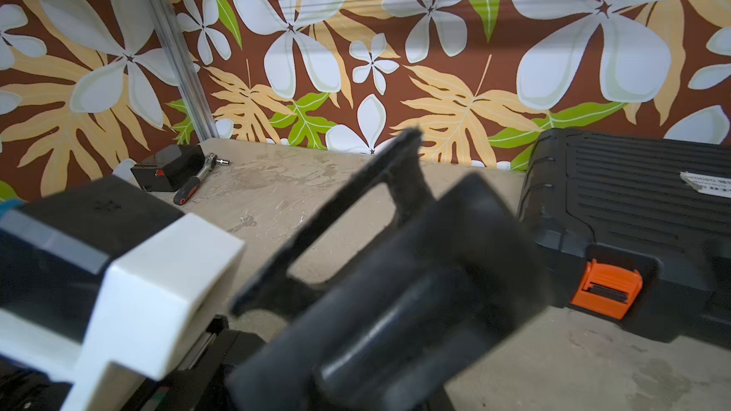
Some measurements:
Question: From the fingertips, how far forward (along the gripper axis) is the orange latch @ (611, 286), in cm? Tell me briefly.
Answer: About 11.4 cm, forward only.

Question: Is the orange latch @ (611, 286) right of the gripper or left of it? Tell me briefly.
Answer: right

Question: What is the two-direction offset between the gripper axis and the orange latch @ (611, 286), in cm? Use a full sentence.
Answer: The gripper should go 19.3 cm to the right and 6.7 cm down.

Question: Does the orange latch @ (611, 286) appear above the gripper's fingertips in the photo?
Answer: Yes.

